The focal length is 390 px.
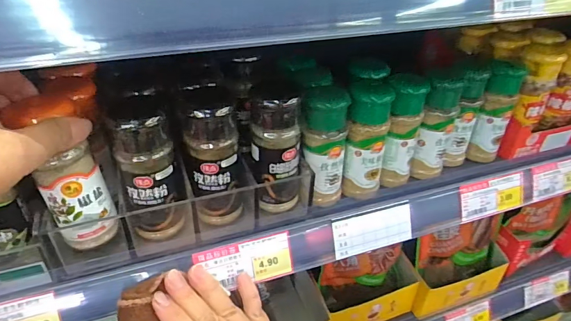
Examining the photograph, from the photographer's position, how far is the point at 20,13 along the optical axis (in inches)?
6.93

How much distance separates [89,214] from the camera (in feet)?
0.864

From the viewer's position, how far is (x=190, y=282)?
29.4 centimetres

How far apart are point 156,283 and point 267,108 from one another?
153mm

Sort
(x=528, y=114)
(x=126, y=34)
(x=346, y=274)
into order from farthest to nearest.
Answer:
(x=346, y=274) → (x=528, y=114) → (x=126, y=34)

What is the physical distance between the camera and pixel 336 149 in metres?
0.317

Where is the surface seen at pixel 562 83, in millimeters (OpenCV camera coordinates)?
(275, -76, 387)

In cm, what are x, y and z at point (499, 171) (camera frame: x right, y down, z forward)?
(21.2, 1.1, 38.5)

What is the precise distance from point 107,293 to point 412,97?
0.287m

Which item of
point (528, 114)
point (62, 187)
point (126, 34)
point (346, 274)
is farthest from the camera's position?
point (346, 274)

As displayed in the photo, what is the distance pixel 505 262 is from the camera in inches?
22.89

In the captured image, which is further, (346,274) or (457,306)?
(457,306)

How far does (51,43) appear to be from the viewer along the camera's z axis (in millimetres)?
184

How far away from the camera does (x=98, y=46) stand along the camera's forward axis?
0.192m

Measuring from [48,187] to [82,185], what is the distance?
0.062 ft

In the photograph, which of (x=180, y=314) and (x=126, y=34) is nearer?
(x=126, y=34)

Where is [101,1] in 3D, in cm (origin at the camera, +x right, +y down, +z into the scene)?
(-8.8, -7.6, 18.5)

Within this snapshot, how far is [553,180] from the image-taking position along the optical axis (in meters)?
0.436

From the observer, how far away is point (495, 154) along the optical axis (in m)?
0.410

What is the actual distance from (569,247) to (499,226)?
23.6cm

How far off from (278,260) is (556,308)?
833 mm

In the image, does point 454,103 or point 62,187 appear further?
point 454,103
